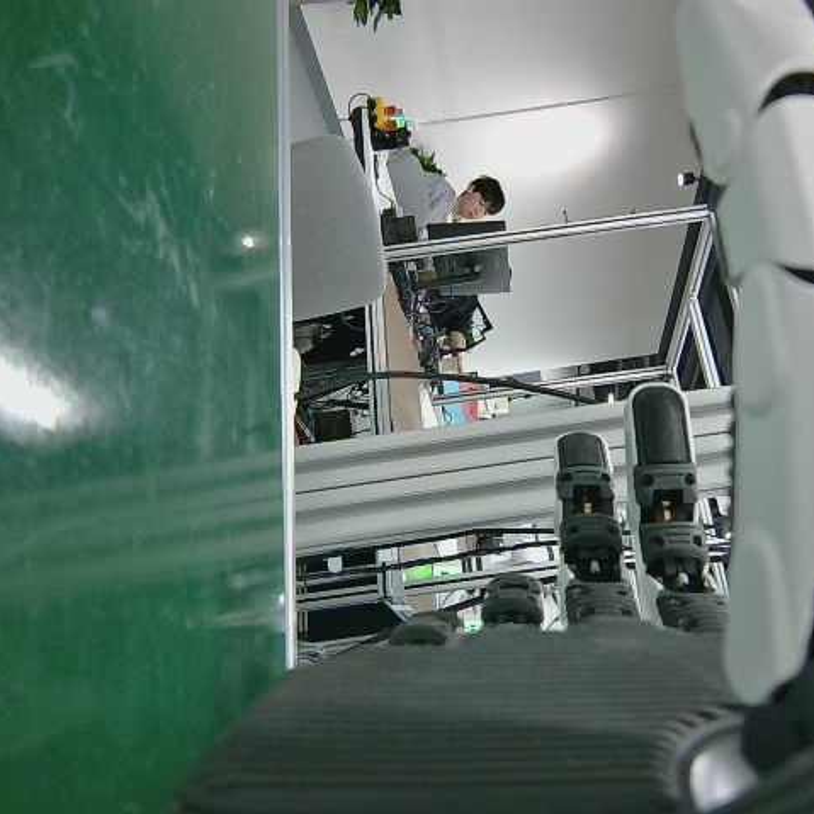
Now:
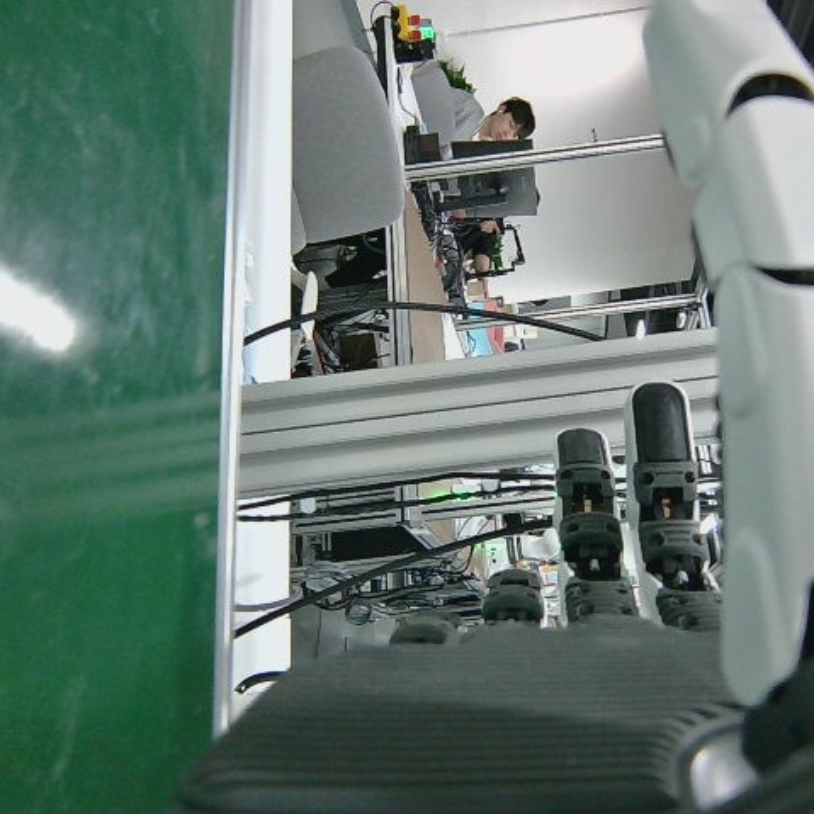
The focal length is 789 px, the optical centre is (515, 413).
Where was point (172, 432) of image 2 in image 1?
[243, 483]
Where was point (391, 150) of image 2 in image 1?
[373, 231]
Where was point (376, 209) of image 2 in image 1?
[358, 288]
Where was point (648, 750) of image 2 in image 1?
on the gripper
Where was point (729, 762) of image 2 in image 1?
on the gripper
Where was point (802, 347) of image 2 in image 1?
moved
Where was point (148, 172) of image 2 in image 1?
[222, 249]
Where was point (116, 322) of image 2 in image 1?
[204, 380]
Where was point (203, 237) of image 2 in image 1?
[260, 307]
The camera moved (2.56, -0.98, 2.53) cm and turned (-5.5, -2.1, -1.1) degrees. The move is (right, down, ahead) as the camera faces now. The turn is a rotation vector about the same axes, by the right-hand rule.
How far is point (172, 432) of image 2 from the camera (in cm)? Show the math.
In image 1: (243, 483)
Lens distortion: small
Without the rotation = (243, 483) rotated by (5.5, 2.1, 1.1) degrees = (275, 402)
Parallax in x = 275 - 172 = 103 px
Pixels from centre = 275 - 515 = -240 px
Depth = (focal length × move right - pixels from centre × move ahead) / parallax = (789 × 2.56 - (-240) × 2.53) / 103 = (2019.84 - (-607.2)) / 103 = 2627.04 / 103 = 25.5 cm
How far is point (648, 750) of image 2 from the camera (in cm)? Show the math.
In image 1: it moves with the camera, so can't triangulate
Depth by eye ≈ 7.9 cm
